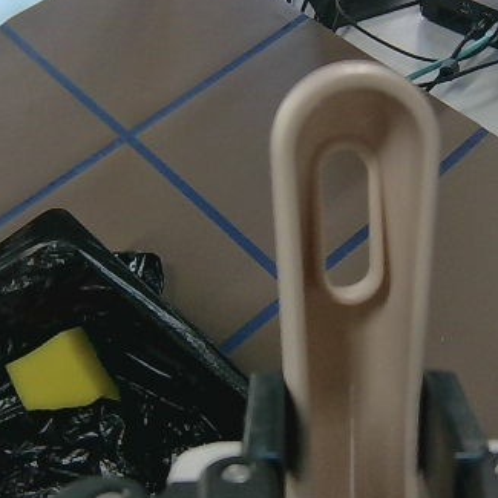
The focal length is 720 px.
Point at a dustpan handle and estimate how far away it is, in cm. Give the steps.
Position in the image: (351, 337)
Opposite edges: (282, 330), (423, 330)
Size in the image = 423 - 282 = 141 px
Physical size ≈ 2.9 cm
Distance from the camera = focal length · physical size / size in the image = 720 · 2.9 / 141 = 14.8 cm
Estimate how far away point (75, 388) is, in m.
0.492
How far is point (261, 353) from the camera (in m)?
0.545
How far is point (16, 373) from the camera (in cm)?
49.6
